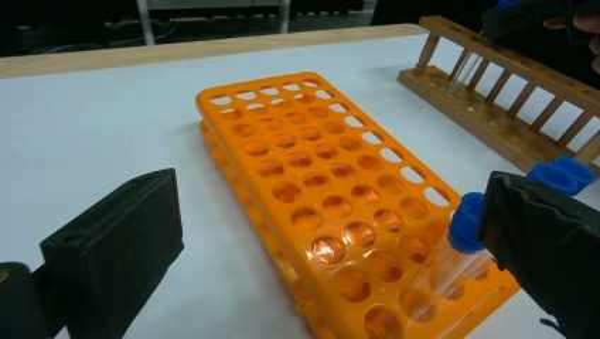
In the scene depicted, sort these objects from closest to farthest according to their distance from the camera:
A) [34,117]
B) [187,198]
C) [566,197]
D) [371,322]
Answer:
[566,197] → [371,322] → [187,198] → [34,117]

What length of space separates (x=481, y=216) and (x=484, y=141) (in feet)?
1.01

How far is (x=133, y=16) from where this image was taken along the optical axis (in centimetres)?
186.8

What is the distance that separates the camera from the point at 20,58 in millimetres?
379

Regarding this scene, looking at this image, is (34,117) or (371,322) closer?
(371,322)

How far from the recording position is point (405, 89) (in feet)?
1.35

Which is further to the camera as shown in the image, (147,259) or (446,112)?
(446,112)

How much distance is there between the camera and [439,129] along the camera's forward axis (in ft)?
1.16

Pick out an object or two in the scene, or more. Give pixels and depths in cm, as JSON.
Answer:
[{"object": "capped tube", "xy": [462, 228], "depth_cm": 10.7}, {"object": "orange rack", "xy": [297, 141], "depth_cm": 22.7}]

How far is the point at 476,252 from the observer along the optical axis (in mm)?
112

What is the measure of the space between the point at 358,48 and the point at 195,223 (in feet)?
1.30

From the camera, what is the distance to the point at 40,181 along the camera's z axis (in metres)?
0.23

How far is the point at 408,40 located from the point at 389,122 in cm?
28.6

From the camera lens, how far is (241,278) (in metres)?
0.20

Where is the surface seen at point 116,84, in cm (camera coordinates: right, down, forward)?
(-20.1, -9.5, 33.5)

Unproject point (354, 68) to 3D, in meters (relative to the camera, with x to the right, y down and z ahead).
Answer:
(0.078, -0.145, 0.437)

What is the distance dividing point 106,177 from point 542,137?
1.440ft

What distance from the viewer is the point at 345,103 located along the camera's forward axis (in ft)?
0.90
